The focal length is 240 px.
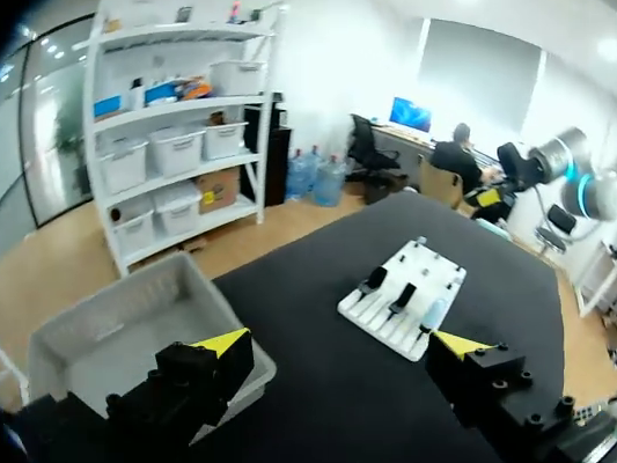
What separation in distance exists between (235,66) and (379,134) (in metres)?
2.22

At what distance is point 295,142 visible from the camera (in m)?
2.35

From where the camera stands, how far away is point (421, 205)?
781 millimetres

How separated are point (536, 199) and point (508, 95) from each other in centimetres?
123.9

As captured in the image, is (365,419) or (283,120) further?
(283,120)

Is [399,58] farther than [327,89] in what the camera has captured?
Yes

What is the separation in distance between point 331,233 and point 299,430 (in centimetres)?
43.0

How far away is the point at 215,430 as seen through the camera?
20.2 centimetres

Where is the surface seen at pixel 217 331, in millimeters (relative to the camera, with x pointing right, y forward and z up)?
(-136, 315, -141)

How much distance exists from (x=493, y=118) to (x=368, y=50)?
5.372ft

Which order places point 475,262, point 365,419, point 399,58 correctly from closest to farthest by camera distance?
point 365,419, point 475,262, point 399,58

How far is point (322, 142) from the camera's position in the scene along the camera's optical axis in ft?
8.45

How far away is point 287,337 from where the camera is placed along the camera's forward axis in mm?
332

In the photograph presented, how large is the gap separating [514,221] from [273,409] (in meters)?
3.04

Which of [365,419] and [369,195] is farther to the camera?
[369,195]

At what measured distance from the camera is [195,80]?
46.56 inches

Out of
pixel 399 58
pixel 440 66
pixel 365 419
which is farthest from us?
pixel 399 58

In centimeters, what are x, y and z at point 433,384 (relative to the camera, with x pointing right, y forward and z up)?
(17.1, 26.2, -21.8)

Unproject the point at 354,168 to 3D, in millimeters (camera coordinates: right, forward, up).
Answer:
(588, 3065, 827)

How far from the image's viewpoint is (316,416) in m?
0.23

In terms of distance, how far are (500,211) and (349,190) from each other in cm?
171.0

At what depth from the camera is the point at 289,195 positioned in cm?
234.7

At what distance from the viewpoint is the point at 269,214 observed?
211.1 centimetres
